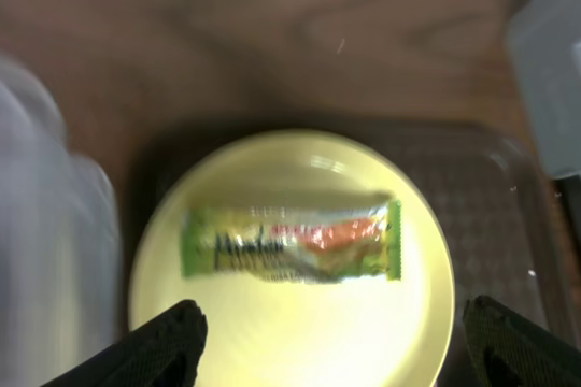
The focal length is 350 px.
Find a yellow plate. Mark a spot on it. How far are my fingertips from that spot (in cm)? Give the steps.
Where the fingertips would meet: at (327, 317), depth ≈ 9.5 cm
Yellow plate: at (355, 333), depth ≈ 21.6 cm
Forward = object depth - fingertip depth = 21.6 - 9.5 = 12.1 cm
Right of the fingertips ≈ 1.6 cm
Down from the fingertips ≈ 5.3 cm
Distance = √(forward² + right² + down²) = √(12.1² + 1.6² + 5.3²) = 13.3 cm
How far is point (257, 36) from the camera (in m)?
0.259
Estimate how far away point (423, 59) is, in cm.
30.1
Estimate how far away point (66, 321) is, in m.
0.175
